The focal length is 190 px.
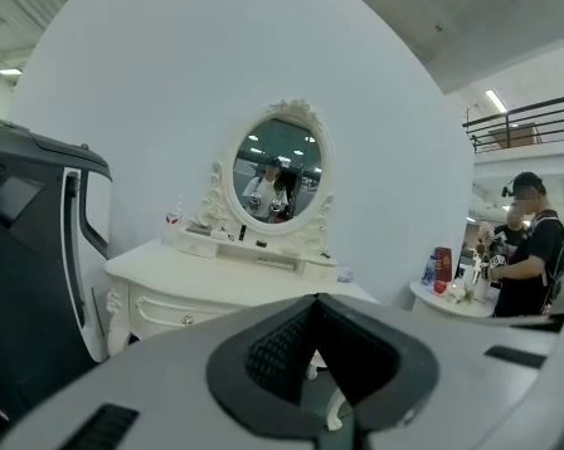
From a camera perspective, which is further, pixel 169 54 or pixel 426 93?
pixel 426 93

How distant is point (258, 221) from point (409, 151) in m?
1.071

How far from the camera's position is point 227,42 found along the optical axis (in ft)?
2.419

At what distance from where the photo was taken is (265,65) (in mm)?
801

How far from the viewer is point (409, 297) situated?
1.195 m

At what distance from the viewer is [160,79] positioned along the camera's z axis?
28.26 inches

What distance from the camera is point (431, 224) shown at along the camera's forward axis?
3.766 ft

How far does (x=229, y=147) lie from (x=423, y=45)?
20.462ft

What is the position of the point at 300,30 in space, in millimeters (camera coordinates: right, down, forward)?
(67, -1138, 785)

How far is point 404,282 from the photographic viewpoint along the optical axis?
1.159 metres

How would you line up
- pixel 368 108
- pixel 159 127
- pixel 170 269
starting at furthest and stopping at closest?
pixel 368 108, pixel 159 127, pixel 170 269

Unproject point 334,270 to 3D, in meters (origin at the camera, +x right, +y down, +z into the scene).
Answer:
(0.235, 0.215, 0.845)

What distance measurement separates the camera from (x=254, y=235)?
0.917 metres

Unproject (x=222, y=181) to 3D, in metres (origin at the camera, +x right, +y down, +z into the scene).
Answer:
(-0.286, -0.201, 0.879)

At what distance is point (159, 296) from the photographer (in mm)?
510

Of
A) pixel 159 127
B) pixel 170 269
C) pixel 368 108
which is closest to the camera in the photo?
pixel 170 269

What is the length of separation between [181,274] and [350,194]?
0.870 m

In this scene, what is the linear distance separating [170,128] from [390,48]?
1564mm

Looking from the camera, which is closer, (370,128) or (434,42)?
(370,128)

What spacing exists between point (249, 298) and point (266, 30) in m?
1.316

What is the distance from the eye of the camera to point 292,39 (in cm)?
79.1

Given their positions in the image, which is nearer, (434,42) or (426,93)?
(426,93)

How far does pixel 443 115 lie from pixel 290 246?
162.5 centimetres
